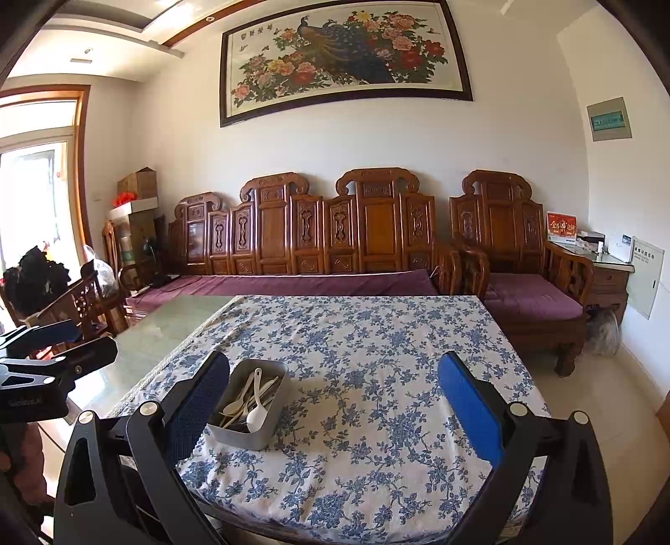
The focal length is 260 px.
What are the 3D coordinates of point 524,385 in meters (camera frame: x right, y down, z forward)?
(0.430, 0.231, 0.428)

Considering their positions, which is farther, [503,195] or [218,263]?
[218,263]

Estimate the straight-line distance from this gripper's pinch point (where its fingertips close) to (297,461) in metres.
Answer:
0.35

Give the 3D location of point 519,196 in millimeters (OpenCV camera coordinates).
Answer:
(1210, -565, 1295)

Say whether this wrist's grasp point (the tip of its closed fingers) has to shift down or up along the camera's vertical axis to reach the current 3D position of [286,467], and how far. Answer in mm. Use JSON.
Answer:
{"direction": "down", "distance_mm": 267}

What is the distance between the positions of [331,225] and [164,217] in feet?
5.21

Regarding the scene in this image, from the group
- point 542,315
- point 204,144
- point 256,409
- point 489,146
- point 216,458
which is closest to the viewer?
point 216,458

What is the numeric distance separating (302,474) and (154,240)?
2.12 meters

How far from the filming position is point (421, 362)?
57.8 cm

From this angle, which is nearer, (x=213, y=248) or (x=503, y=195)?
(x=503, y=195)

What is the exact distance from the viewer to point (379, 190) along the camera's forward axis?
1513 millimetres

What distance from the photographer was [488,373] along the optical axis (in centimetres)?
49.7

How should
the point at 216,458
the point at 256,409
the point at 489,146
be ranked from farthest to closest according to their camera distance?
the point at 489,146, the point at 256,409, the point at 216,458

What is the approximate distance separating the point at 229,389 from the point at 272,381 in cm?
9.8

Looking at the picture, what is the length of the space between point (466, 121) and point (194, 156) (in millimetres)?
2051

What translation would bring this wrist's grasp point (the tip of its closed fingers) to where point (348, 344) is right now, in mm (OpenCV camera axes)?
(40, 130, 554)

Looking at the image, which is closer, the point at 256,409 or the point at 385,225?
the point at 256,409

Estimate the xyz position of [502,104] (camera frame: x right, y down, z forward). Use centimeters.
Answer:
(114.2, -120.6, 113.9)

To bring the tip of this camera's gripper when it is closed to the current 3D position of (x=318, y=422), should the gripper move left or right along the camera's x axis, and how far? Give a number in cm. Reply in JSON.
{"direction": "left", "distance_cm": 3.0}

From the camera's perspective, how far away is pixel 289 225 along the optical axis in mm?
1666

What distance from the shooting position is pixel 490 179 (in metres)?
1.32

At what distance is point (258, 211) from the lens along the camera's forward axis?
170.5 cm

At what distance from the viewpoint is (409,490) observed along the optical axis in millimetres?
282

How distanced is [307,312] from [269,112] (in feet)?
4.86

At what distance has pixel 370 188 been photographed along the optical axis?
1521 millimetres

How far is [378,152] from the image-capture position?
4.824 feet

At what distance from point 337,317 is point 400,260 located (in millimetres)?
843
